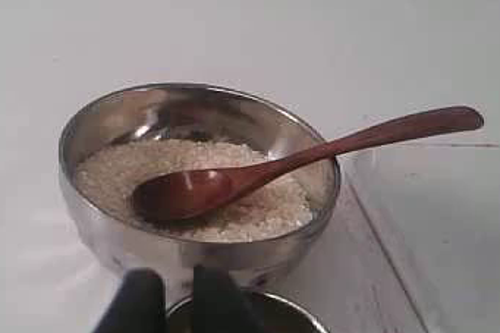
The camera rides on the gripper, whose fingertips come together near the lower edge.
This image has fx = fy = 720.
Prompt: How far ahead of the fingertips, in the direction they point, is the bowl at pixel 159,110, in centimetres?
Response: Around 34.2 centimetres to go.

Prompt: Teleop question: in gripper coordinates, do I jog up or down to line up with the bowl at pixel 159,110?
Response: Move the gripper down.

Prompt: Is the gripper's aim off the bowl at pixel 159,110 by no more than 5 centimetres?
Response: No.

